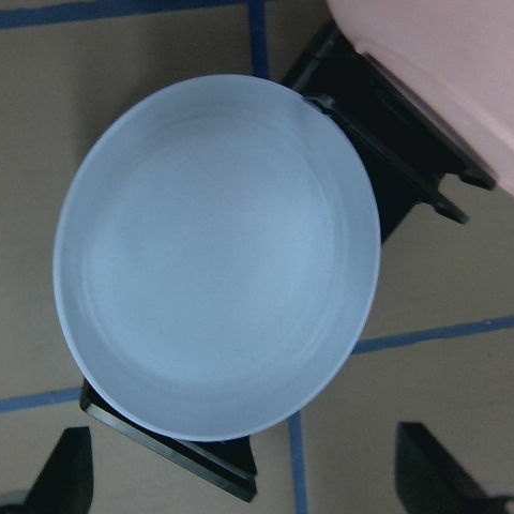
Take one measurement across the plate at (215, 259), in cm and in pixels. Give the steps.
Physical size ≈ 20.0 cm
Opposite edges: (134, 421), (297, 94)
Apparent size = √((297 − 134)² + (421 − 94)²) = 365 px
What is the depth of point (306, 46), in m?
0.298
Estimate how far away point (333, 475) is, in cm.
39.8
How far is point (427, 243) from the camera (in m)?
0.352
